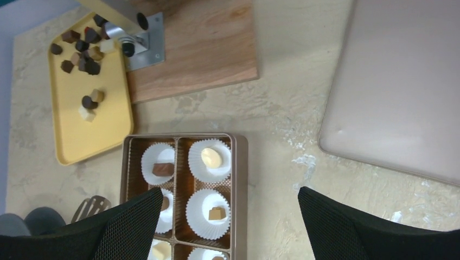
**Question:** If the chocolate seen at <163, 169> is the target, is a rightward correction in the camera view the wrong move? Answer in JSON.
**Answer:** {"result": "yes"}

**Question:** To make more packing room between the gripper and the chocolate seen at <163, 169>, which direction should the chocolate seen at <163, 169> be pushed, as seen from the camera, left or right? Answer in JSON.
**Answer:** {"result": "left"}

